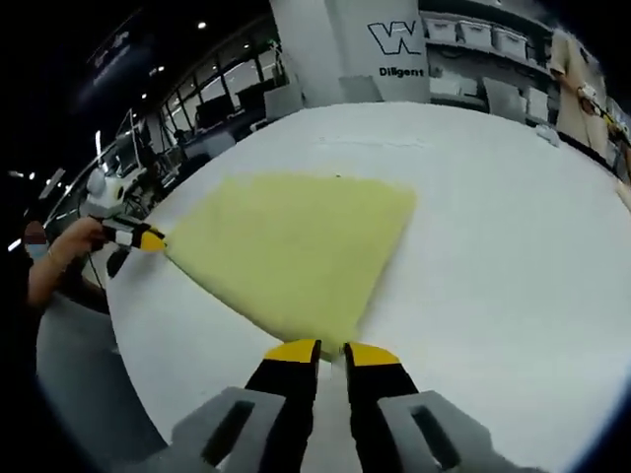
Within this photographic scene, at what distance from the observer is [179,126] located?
12.933 ft

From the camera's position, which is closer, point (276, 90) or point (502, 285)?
point (502, 285)

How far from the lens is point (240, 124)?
1.791 meters

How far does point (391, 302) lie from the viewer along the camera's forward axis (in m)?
0.152

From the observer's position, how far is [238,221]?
0.864 feet

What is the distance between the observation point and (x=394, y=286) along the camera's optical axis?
0.161 meters

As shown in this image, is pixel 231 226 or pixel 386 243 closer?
pixel 386 243

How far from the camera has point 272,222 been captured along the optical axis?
0.241 metres

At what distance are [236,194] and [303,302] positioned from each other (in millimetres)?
267

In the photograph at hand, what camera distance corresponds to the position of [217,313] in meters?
0.177

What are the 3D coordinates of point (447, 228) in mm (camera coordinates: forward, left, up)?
(190, -124, 19)

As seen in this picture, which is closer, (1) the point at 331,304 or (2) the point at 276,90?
(1) the point at 331,304

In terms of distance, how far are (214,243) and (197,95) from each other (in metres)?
5.522

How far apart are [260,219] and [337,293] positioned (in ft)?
0.493

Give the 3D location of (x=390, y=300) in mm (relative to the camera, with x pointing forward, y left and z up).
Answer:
(153, -50, -42)

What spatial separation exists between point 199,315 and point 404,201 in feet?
0.865

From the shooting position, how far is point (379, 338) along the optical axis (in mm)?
134
